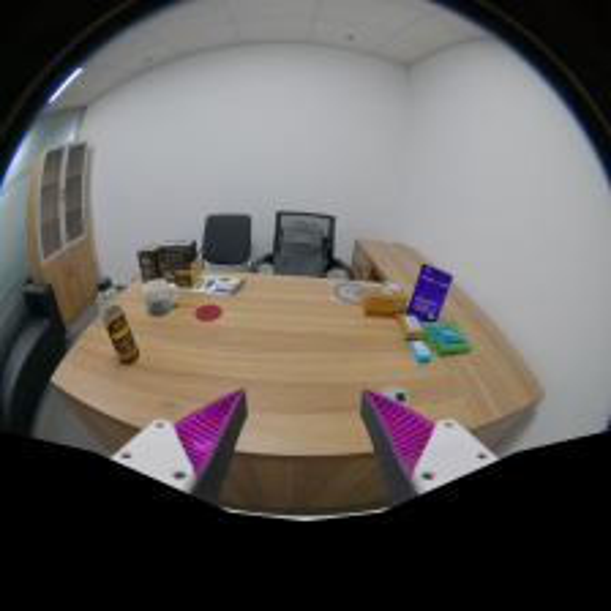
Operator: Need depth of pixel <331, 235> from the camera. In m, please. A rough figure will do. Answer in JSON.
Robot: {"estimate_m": 1.6}
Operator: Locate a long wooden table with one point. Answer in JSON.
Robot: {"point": [287, 355]}
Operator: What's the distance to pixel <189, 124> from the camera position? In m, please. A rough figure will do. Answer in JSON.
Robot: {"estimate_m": 1.4}
